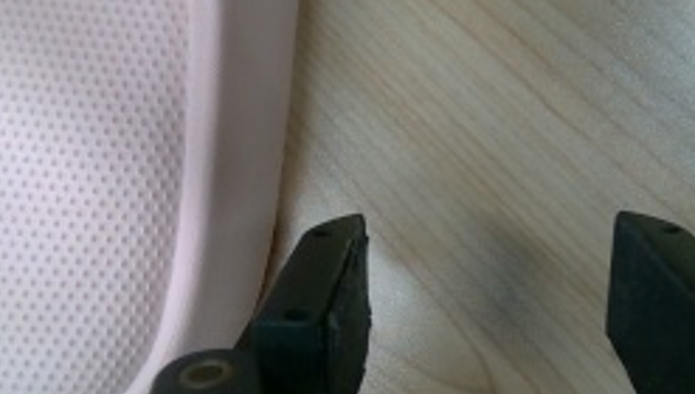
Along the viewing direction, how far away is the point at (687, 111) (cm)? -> 12.0 cm
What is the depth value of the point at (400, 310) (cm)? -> 13.6 cm
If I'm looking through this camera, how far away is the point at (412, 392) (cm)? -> 13.7 cm
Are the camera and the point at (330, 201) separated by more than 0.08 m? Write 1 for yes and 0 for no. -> 1
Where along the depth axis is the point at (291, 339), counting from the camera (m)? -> 0.071 m
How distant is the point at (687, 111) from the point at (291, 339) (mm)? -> 98 mm
